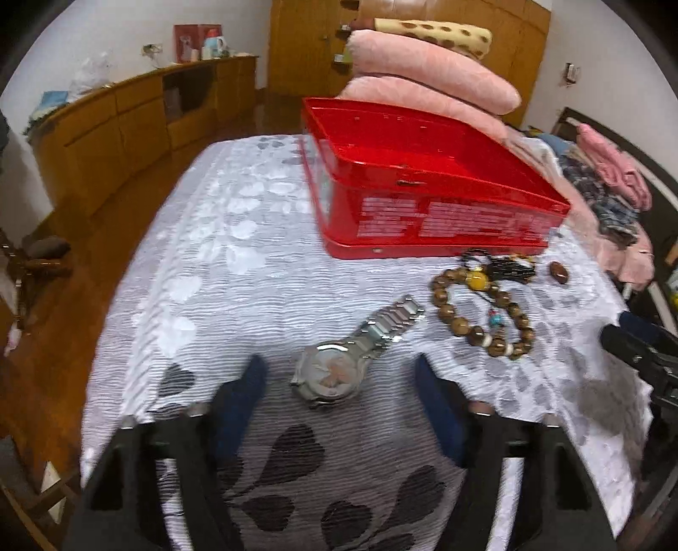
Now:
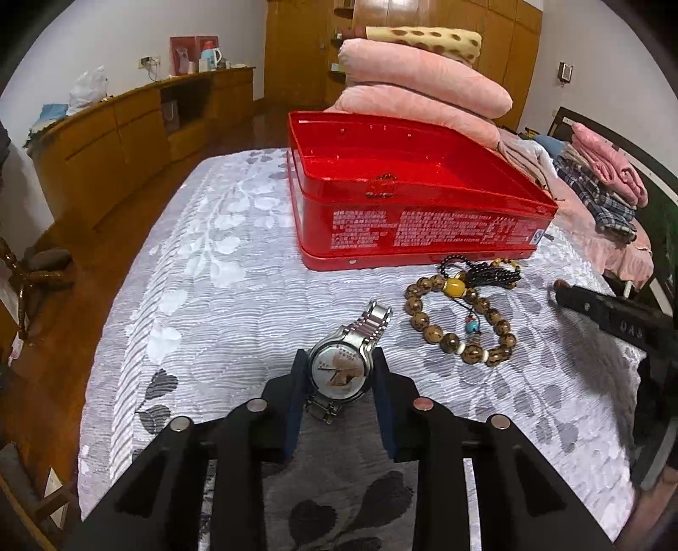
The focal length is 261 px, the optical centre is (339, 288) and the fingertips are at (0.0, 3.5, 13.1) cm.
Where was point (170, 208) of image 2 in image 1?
[177, 191]
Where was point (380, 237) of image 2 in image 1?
[407, 226]
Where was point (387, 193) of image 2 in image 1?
[418, 181]
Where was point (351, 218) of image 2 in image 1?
[380, 205]
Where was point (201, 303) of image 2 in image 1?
[217, 290]
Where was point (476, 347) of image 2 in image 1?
[501, 340]
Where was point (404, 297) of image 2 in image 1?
[429, 288]
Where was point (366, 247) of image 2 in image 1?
[392, 236]
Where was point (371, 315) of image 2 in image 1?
[401, 304]
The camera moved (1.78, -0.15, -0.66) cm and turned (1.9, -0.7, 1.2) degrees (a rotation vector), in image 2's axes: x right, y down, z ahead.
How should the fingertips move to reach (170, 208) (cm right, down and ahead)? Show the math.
In image 1: (177, 191)
Lens distortion: too large to triangulate
Depth ≈ 22.4 cm
Right of the camera ≈ -17.9 cm
Down from the camera ≈ -8.5 cm
Offset = (right, down, depth) - fingertips = (-17.9, -8.5, 22.4) - (0.0, 3.5, 13.1) = (-17.9, -12.0, 9.3) cm
Between the fingers? no
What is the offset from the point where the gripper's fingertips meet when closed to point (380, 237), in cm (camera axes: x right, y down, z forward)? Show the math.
In image 1: (407, 226)
Lens distortion: small
With the camera's turn undone = (407, 226) rotated by (-1.9, 0.7, -1.2) degrees = (409, 233)
Shift in x = 409 - 380 = 29 px
Pixels from centre = 409 - 339 = 70 px
Depth = (focal length * move right - pixels from centre * move ahead) / shift = (261 * 1.78 - 70 * (-0.66)) / 29 = (464.58 - (-46.2)) / 29 = 510.78 / 29 = 17.6 cm
Right of the camera = (x - centre x) * depth / focal length = (380 - 339) * 17.6 / 261 = 2.8 cm
Down from the camera = (y - centre y) * depth / focal length = (237 - 288) * 17.6 / 261 = -3.4 cm
Offset = (right, down, depth) - fingertips = (2.8, -3.4, 17.6) - (0.0, 3.5, 13.1) = (2.8, -6.9, 4.5) cm
Between the fingers? no
